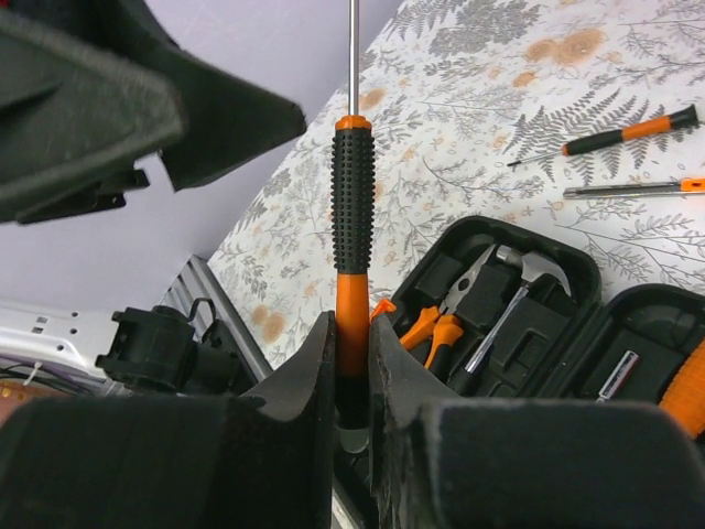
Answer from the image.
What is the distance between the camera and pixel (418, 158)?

approximately 50.5 centimeters

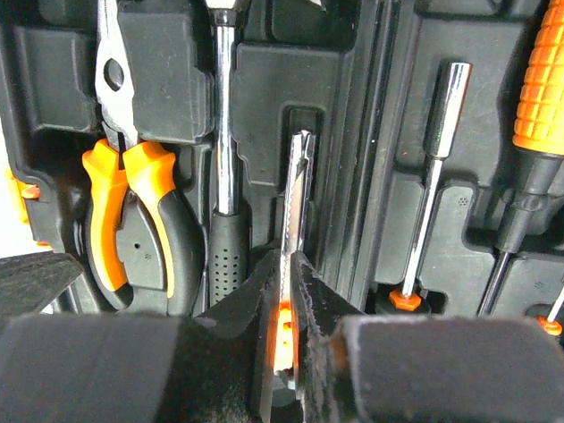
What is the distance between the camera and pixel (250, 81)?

approximately 13.2 centimeters

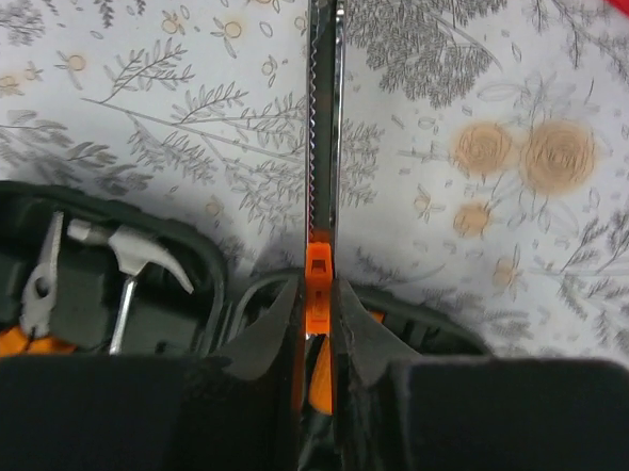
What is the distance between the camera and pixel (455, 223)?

approximately 23.2 centimeters

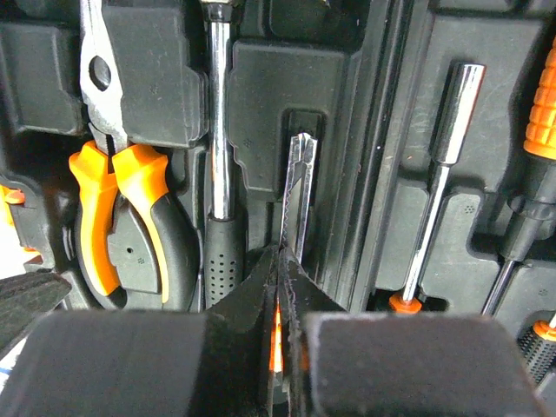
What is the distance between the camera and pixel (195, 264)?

approximately 16.5 centimeters

